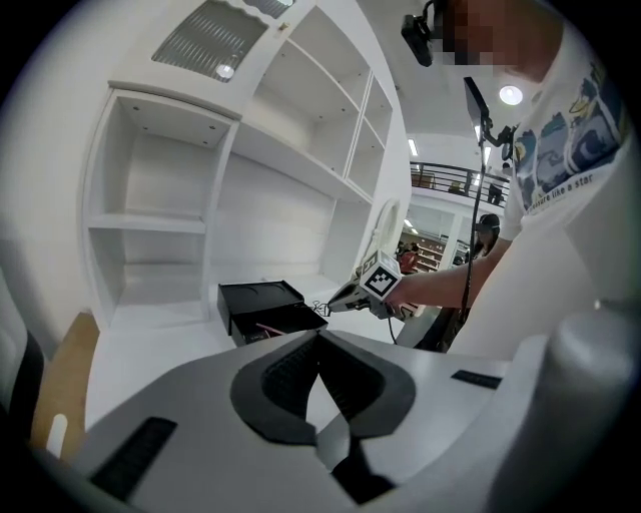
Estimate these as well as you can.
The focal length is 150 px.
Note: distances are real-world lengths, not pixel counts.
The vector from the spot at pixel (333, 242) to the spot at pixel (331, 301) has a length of 56.2 cm.
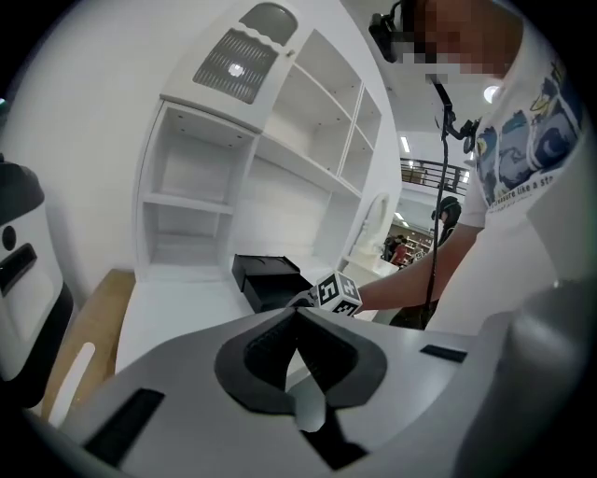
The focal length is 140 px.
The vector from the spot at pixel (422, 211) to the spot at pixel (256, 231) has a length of 459.0 cm.
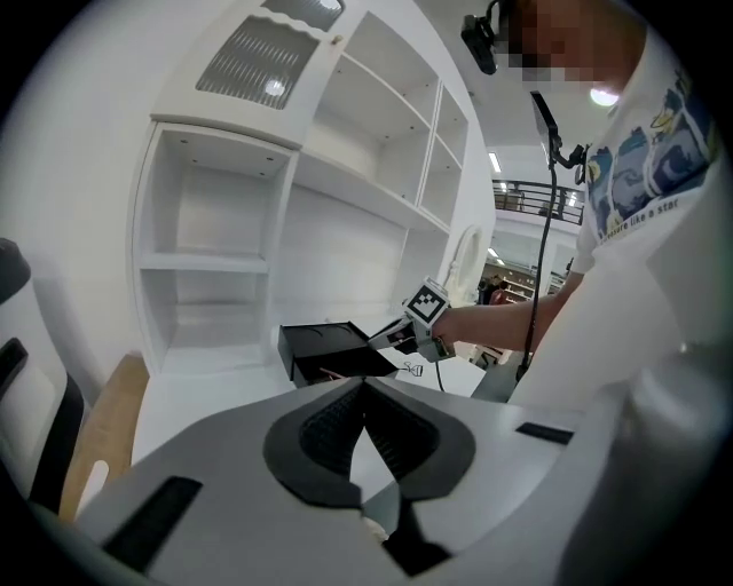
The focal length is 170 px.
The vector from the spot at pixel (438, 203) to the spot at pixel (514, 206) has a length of 398.2 cm.
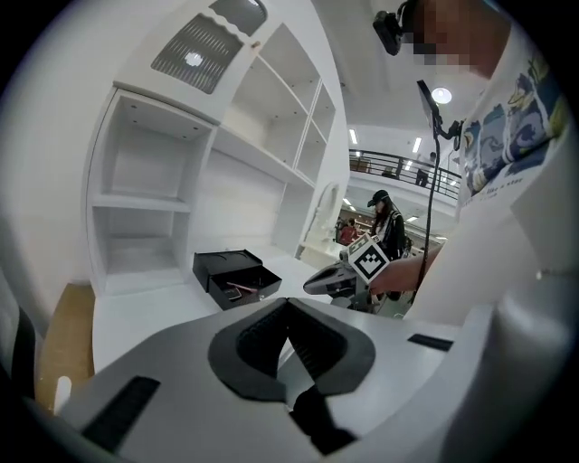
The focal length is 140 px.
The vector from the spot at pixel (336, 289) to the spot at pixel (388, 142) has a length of 512.3 cm.
